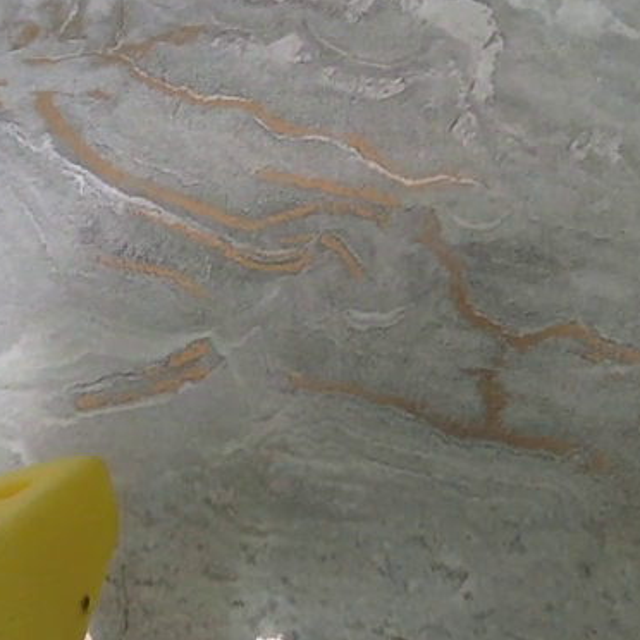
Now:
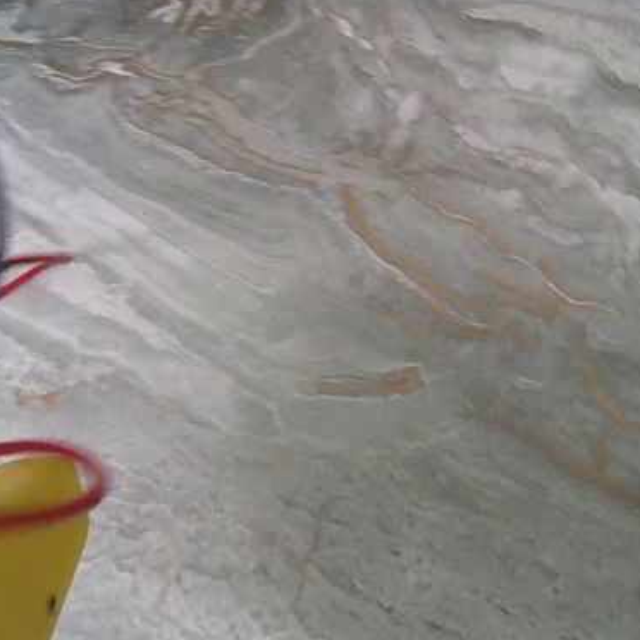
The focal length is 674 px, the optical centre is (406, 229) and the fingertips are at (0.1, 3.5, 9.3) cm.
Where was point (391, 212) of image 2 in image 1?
[117, 116]
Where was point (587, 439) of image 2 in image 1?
[470, 377]
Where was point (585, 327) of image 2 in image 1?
[436, 215]
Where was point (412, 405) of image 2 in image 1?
[212, 393]
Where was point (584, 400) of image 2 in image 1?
[454, 322]
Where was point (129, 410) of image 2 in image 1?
out of view
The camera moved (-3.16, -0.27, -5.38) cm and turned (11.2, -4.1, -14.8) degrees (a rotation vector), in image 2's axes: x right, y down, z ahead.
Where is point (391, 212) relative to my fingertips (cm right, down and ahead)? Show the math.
In image 1: (117, 116)
Lens distortion: small
Without the rotation = (117, 116) rotated by (-11.2, 4.1, 14.8) degrees = (198, 188)
Disparity in x = 198 - 391 = -193 px
Pixels from centre = 198 - 406 = -208 px
Depth = (focal length * move right - pixels from centre * move ahead) / disparity = (674 * (-3.16) - (-208) * (-5.38)) / (-193) = (-2129.84 - 1119.04) / (-193) = -3248.88 / (-193) = 16.8 cm
Right of the camera = (x - centre x) * depth / focal length = (391 - 406) * 16.8 / 674 = -0.4 cm
Down from the camera = (y - centre y) * depth / focal length = (212 - 229) * 16.8 / 674 = -0.4 cm
Offset = (right, down, depth) - fingertips = (-0.4, -0.4, 16.8) - (0.1, 3.5, 9.3) = (-0.5, -3.9, 7.5) cm
Between the fingers? no
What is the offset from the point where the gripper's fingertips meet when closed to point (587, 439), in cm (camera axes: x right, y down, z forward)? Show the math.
In image 1: (470, 377)
Lens distortion: small
Without the rotation = (470, 377) rotated by (-11.2, 4.1, 14.8) degrees = (464, 543)
Disparity in x = 464 - 587 = -123 px
Pixels from centre = 464 - 406 = 58 px
Depth = (focal length * move right - pixels from centre * move ahead) / disparity = (674 * (-3.16) - 58 * (-5.38)) / (-123) = (-2129.84 - (-312.04)) / (-123) = -1817.8 / (-123) = 14.8 cm
Right of the camera = (x - centre x) * depth / focal length = (587 - 406) * 14.8 / 674 = 4.0 cm
Down from the camera = (y - centre y) * depth / focal length = (439 - 229) * 14.8 / 674 = 4.6 cm
Offset = (right, down, depth) - fingertips = (4.0, 4.6, 14.8) - (0.1, 3.5, 9.3) = (3.9, 1.1, 5.5) cm
Between the fingers? no
